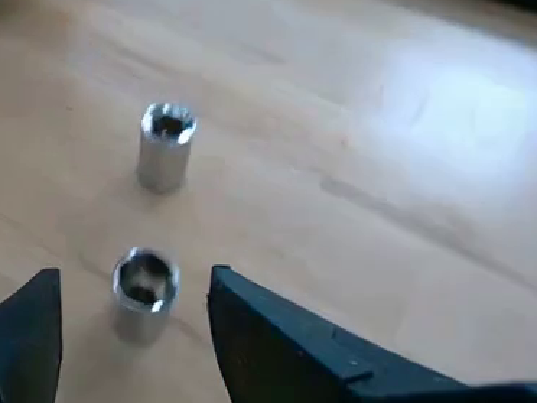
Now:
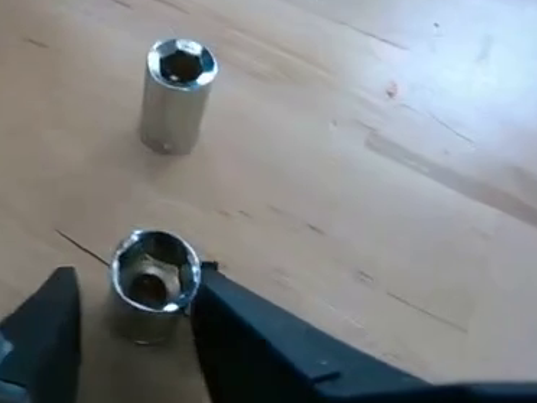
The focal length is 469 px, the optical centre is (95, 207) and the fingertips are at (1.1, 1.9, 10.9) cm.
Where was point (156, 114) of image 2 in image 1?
[150, 163]
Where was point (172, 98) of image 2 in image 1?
[162, 151]
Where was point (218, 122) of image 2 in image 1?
[202, 165]
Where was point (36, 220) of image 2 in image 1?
[56, 243]
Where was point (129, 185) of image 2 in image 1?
[130, 217]
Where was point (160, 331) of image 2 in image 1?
[151, 332]
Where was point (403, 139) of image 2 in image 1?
[352, 182]
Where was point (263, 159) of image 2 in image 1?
[237, 197]
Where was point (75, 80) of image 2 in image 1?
[86, 134]
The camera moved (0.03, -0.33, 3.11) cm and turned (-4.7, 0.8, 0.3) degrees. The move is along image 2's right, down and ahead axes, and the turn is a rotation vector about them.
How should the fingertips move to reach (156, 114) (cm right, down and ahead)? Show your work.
In image 1: (150, 163)
Lens distortion: small, but the shift is too small to rely on once the turn is undone
Estimated depth ≈ 11.8 cm
Right of the camera = (x - centre x) * depth / focal length = (156 - 95) * 11.8 / 469 = 1.5 cm
Down from the camera = (y - centre y) * depth / focal length = (114 - 207) * 11.8 / 469 = -2.3 cm
From the fingertips = (right, down, depth) - fingertips = (1.5, -2.3, 11.8) - (1.1, 1.9, 10.9) = (0.4, -4.2, 0.9) cm
Between the fingers? no
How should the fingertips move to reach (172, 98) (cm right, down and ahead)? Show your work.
In image 1: (162, 151)
Lens distortion: small, but the shift is too small to rely on once the turn is undone
Estimated depth ≈ 11.0 cm
Right of the camera = (x - centre x) * depth / focal length = (172 - 95) * 11.0 / 469 = 1.8 cm
Down from the camera = (y - centre y) * depth / focal length = (98 - 207) * 11.0 / 469 = -2.6 cm
From the fingertips = (right, down, depth) - fingertips = (1.8, -2.6, 11.0) - (1.1, 1.9, 10.9) = (0.7, -4.5, 0.1) cm
Between the fingers? no
